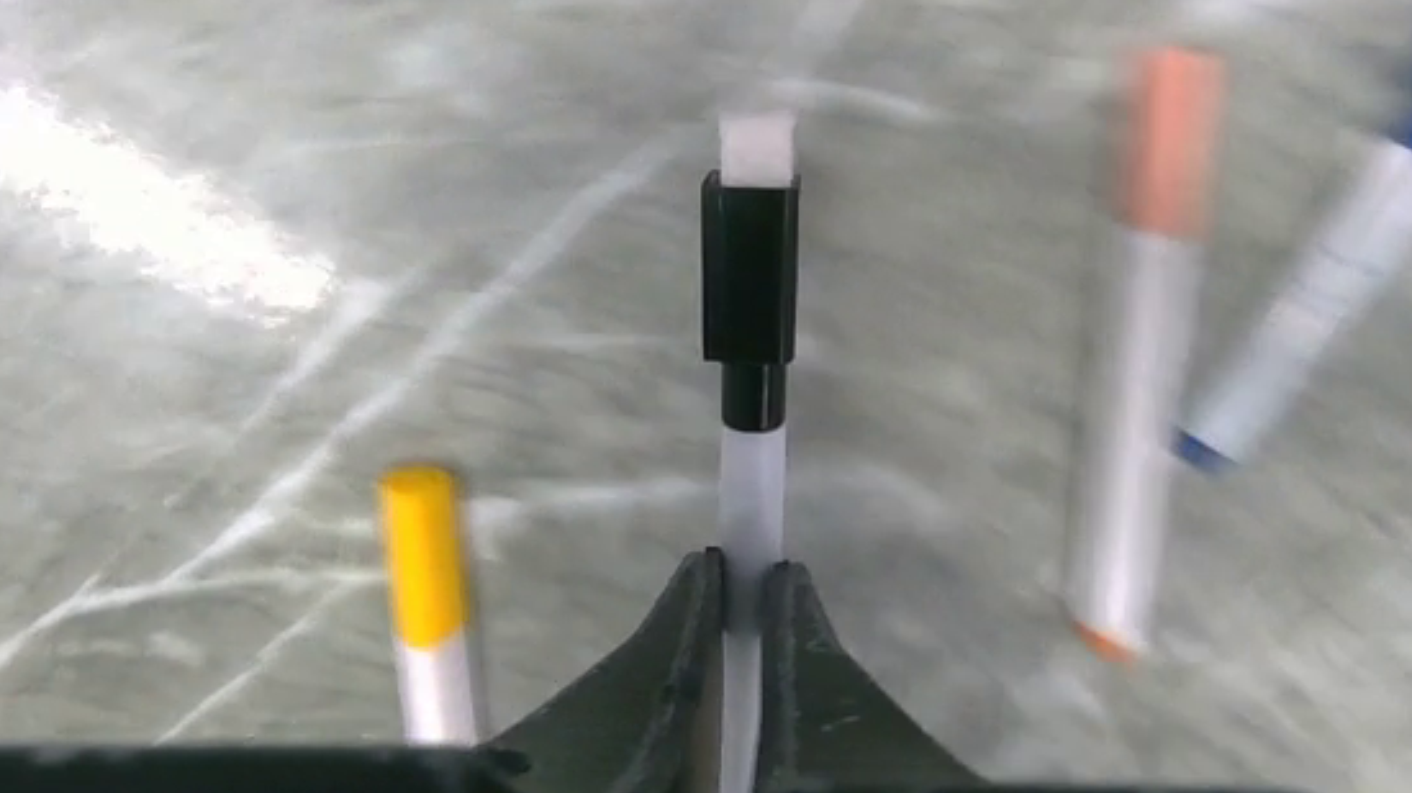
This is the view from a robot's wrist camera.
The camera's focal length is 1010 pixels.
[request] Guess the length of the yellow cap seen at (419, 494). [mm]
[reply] I'd say 32 millimetres.
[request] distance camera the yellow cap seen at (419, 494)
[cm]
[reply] The camera is 16.9 centimetres from the yellow cap seen at (419, 494).
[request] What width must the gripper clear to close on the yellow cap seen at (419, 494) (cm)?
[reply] roughly 1.2 centimetres
